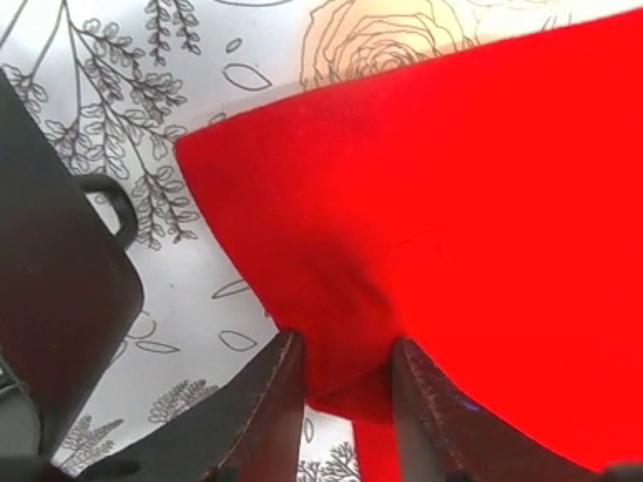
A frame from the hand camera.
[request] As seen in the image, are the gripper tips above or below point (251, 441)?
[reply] The gripper tips appear above point (251, 441) in the image.
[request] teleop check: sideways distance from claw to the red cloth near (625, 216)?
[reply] Maybe 6.5 cm right.
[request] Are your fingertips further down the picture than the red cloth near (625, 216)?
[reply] Yes.
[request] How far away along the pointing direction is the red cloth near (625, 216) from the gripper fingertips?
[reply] That'd be 2.6 cm.
